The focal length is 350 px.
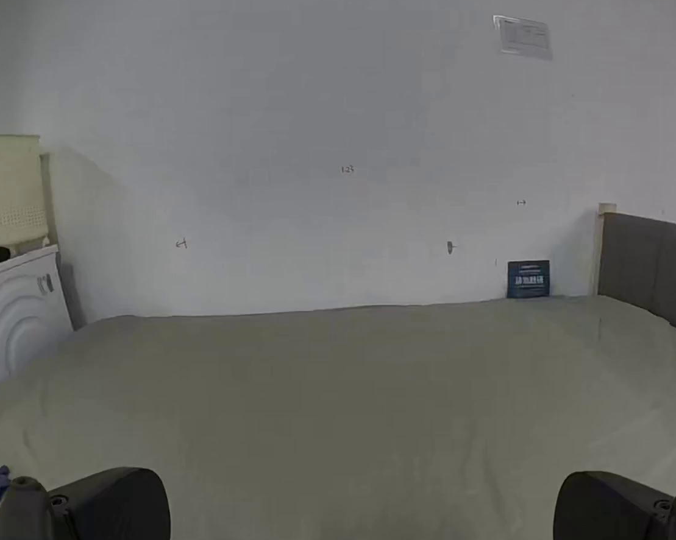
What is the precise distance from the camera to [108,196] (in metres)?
1.21

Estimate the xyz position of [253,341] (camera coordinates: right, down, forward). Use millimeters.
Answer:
(-234, 195, 927)

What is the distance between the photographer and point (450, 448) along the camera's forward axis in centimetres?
45.0

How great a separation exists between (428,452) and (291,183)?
0.95m

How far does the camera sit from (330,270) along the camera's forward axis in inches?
47.52

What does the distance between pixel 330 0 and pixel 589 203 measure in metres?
1.20

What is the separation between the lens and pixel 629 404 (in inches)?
17.30

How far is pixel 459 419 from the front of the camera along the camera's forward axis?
514mm

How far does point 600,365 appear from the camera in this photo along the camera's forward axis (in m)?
0.58

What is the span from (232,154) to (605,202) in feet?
4.51

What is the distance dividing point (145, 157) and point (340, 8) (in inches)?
34.96

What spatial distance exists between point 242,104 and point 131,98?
0.49 m

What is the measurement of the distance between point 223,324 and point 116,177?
768 mm

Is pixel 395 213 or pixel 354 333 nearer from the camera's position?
pixel 354 333

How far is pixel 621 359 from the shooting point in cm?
57.9

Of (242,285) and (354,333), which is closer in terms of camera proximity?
(354,333)

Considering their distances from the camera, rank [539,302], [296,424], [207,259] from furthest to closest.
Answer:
[207,259], [539,302], [296,424]

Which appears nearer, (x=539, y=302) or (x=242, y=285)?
(x=539, y=302)

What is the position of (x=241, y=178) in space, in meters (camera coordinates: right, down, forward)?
(-0.337, -0.321, 1.165)

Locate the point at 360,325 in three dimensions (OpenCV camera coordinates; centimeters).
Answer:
(6.5, 16.2, 100.0)

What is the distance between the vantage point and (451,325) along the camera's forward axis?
92.5 centimetres

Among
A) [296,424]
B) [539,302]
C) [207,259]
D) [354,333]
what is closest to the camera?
[296,424]

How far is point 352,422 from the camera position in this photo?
0.55 metres
